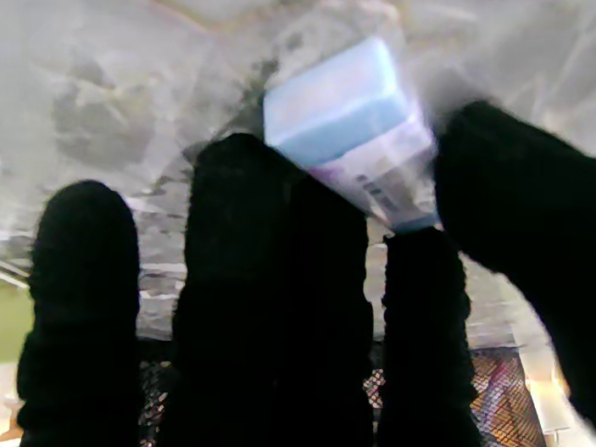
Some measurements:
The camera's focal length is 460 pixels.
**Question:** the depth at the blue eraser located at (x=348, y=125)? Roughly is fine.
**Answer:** 7 cm.

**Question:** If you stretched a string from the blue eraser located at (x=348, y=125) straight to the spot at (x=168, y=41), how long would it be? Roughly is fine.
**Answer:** 3 cm.

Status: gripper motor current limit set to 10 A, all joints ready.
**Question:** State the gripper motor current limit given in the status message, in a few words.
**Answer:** 10 A

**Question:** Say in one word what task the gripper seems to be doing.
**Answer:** Grasping

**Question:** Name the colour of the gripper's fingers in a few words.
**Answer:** Black

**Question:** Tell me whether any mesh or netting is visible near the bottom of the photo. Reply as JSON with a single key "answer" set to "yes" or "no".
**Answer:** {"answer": "yes"}

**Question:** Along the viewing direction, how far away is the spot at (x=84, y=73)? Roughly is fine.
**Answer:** 7 cm.

